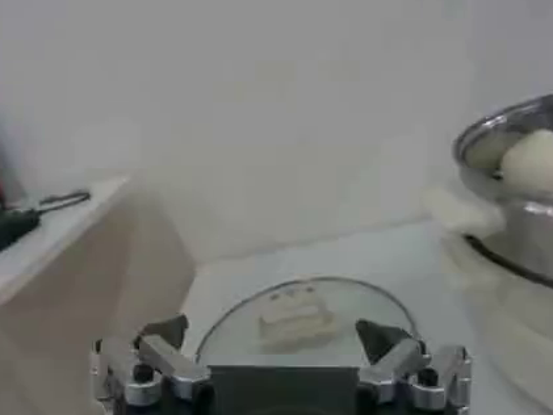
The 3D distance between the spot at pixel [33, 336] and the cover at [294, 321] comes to 0.742 m.
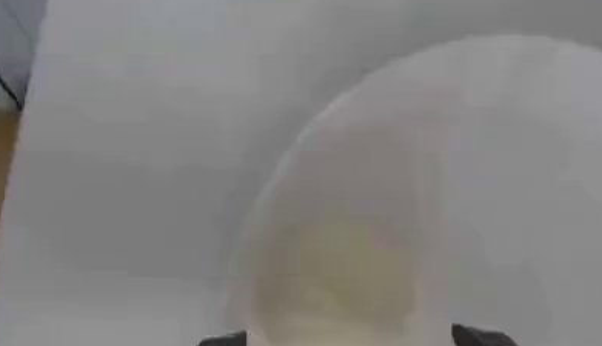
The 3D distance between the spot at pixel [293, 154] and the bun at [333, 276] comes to 0.066 m.
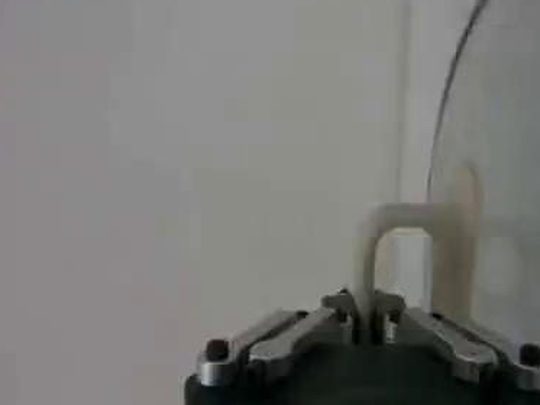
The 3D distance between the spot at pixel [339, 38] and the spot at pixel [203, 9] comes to 0.131 m.
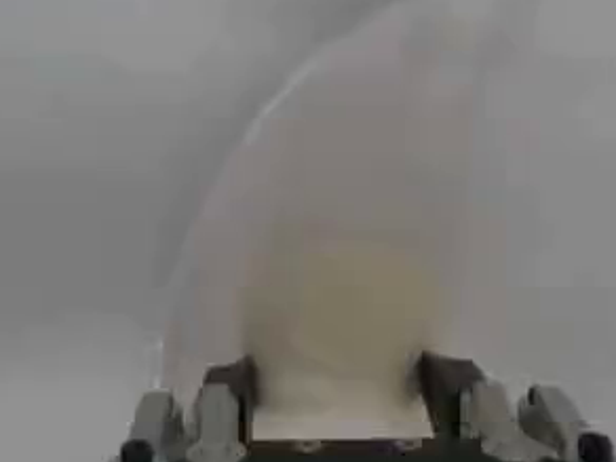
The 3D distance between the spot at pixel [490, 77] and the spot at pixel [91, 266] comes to 0.166 m.
